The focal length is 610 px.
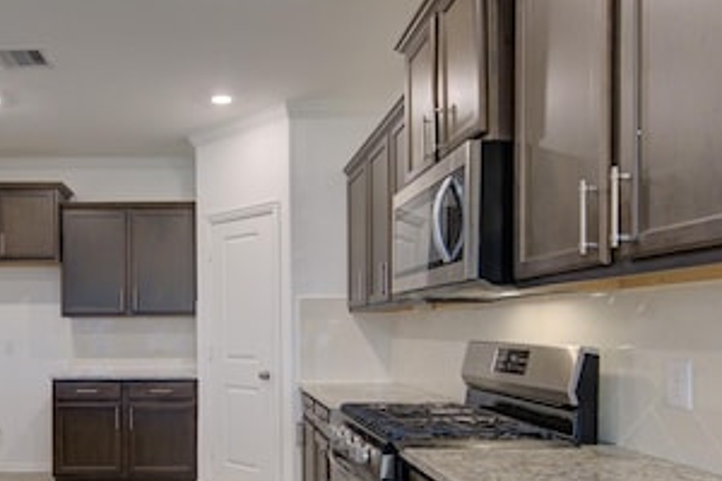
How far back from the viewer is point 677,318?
69.7 inches

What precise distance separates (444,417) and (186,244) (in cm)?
316

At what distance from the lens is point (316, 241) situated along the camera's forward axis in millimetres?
4252

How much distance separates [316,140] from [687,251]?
3.24 m

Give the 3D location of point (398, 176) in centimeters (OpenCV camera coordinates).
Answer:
(13, -28, 306)

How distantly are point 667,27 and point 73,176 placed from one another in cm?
482

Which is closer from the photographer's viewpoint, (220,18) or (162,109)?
(220,18)

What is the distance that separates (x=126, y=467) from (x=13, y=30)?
3.18m

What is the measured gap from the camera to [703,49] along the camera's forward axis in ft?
4.41

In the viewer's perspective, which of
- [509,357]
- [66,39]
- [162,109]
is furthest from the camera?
[162,109]

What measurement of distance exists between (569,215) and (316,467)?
213 centimetres

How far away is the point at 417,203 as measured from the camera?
2.38 meters

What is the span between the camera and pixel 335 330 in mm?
4166

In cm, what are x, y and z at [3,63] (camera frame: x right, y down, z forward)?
(-204, -101, 325)

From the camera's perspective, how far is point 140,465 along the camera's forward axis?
436 cm

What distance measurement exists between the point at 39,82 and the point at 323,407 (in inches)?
102

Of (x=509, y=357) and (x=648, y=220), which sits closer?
(x=648, y=220)

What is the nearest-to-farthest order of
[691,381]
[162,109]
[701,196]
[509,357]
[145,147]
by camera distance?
[701,196]
[691,381]
[509,357]
[162,109]
[145,147]

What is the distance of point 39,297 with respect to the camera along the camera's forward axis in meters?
4.84

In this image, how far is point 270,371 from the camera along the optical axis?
4.13 meters

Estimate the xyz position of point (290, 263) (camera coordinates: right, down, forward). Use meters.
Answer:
(-0.52, 0.17, 4.17)

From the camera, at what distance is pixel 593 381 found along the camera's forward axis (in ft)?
6.51

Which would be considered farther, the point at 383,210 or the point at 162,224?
the point at 162,224
